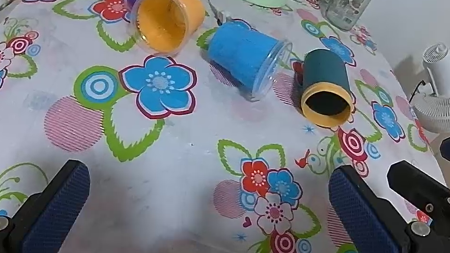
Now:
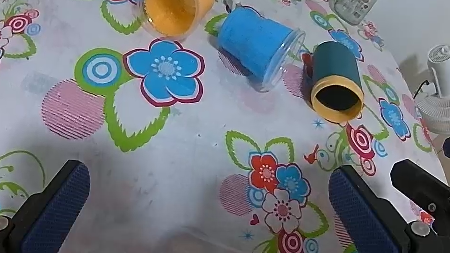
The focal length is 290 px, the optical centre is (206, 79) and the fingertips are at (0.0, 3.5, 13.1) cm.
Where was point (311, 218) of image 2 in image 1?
[303, 219]
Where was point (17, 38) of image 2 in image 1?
[19, 59]
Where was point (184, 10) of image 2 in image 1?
[177, 26]
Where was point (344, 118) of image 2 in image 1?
[335, 122]
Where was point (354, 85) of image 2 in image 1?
[343, 91]
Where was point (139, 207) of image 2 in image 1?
[134, 212]
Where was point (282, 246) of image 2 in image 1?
[274, 246]
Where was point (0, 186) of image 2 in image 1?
[7, 195]
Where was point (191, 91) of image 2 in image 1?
[184, 103]
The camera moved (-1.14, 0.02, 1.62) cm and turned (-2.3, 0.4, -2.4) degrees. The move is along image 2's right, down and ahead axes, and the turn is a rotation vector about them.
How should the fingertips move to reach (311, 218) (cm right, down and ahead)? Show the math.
Match in image 1: (303, 219)
Lens distortion: too large to triangulate
Estimated depth ≈ 23.4 cm
Right of the camera ≈ 9.7 cm
Down from the camera ≈ 12.8 cm
From the fingertips = (right, down, depth) − fingertips = (9.7, 12.8, 23.4) − (0.0, 3.5, 13.1) = (9.7, 9.3, 10.3) cm
Would the fingertips close on that exact spot? no
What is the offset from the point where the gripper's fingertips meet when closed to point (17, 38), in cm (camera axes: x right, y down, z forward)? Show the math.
Match in image 1: (19, 59)
Lens distortion: too large to triangulate
Estimated depth ≈ 24.6 cm
Right of the camera ≈ -19.2 cm
Down from the camera ≈ -4.2 cm
From the fingertips = (right, down, depth) − fingertips = (-19.2, -4.2, 24.6) − (0.0, 3.5, 13.1) = (-19.2, -7.7, 11.5) cm
Would the fingertips close on that exact spot? no
